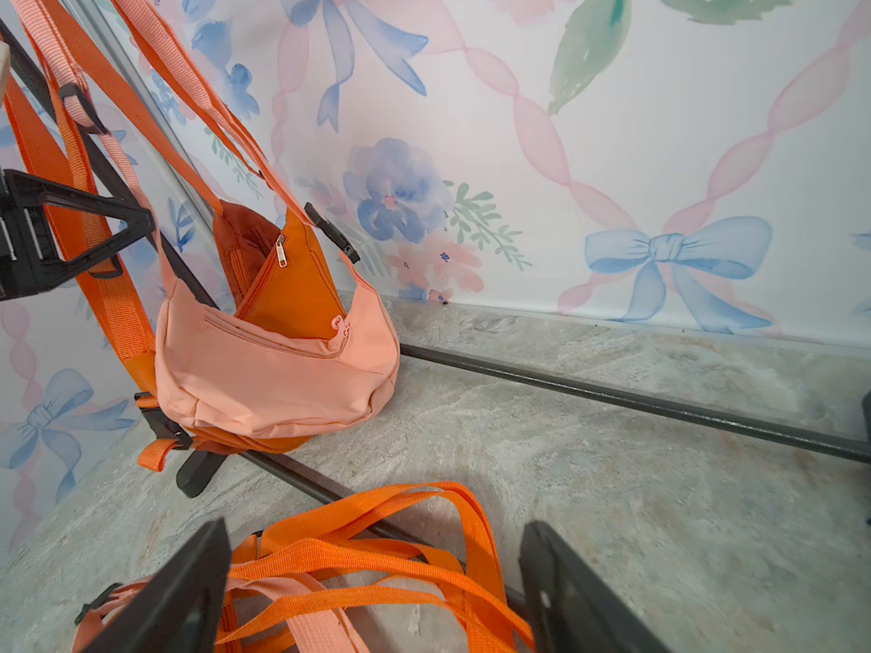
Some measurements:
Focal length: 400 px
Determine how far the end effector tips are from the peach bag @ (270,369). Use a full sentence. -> The gap between the jaw tips and the peach bag @ (270,369) is about 31.8 cm.
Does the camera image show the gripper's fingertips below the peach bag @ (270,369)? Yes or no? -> Yes.
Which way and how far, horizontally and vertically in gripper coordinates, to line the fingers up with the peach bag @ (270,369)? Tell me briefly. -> Go 11.3 cm to the left and 13.0 cm down.
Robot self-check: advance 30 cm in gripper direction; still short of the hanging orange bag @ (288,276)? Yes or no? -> yes
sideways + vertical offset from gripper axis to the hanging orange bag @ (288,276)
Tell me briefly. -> You'd move 11.0 cm to the left and 7.4 cm down.
